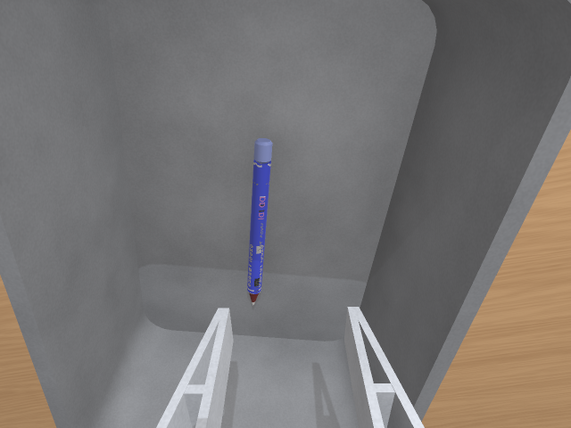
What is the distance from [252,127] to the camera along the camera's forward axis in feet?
0.49

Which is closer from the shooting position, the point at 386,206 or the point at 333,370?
the point at 386,206

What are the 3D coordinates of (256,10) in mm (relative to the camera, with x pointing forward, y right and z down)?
(128, -10, -73)

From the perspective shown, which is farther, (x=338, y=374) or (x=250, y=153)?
(x=338, y=374)

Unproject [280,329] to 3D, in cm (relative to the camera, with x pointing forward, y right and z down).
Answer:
(20.8, -0.3, 6.7)

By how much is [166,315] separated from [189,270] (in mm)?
36

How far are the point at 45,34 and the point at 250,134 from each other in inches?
2.95

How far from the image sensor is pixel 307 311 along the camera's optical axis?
0.659 ft

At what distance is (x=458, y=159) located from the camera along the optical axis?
11.0cm

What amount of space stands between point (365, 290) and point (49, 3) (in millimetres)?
173

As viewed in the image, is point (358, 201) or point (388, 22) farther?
point (358, 201)

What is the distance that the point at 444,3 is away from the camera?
0.368 ft

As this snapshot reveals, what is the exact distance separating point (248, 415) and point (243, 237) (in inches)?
3.30

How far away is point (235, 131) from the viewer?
0.15 metres

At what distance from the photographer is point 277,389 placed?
183 millimetres

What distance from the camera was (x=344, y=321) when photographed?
205 mm

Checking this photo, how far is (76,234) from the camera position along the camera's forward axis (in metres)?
0.12
